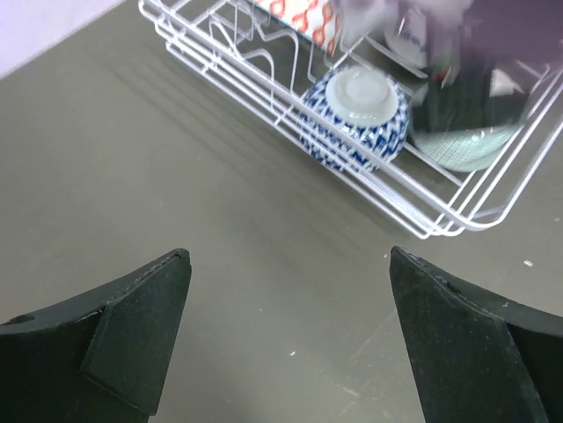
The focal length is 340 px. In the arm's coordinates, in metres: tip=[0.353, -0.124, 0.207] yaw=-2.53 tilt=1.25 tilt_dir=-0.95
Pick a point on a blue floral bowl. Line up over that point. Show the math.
Blue floral bowl: pixel (362, 100)
Spot straight below the gripper: (295, 306)
Offset right in the picture ≈ 0.064 m
Offset up in the picture ≈ 0.171 m
Picture right, in the arm's axes = (cos(yaw), sin(yaw)) = (cos(-2.53), sin(-2.53)) = (-0.819, -0.574)
Picture up, in the arm's axes = (-sin(yaw), cos(yaw)) = (0.574, -0.819)
Move = offset right × picture right + offset up × picture up = 0.064 × (-0.819, -0.574) + 0.171 × (0.574, -0.819) = (0.046, -0.177) m
Target = tip + move = (0.353, -0.124) + (0.046, -0.177) = (0.399, -0.301) m
Length of the move = √(0.046² + (-0.177)²) = 0.183 m
Lined up to begin with (within 0.02 m)? 0.183 ≥ 0.02, so no
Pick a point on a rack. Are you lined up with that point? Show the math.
Rack: pixel (252, 57)
Spot straight below the gripper: (295, 306)
Offset right in the picture ≈ -0.051 m
Offset up in the picture ≈ 0.300 m
Picture right, in the arm's axes = (cos(yaw), sin(yaw)) = (cos(-2.53), sin(-2.53)) = (-0.819, -0.574)
Picture up, in the arm's axes = (-sin(yaw), cos(yaw)) = (0.574, -0.819)
Move = offset right × picture right + offset up × picture up = -0.051 × (-0.819, -0.574) + 0.300 × (0.574, -0.819) = (0.214, -0.216) m
Target = tip + move = (0.353, -0.124) + (0.214, -0.216) = (0.567, -0.340) m
Length of the move = √(0.214² + (-0.216)²) = 0.304 m
Lined up (within 0.02 m)? 0.304 ≥ 0.02, so no
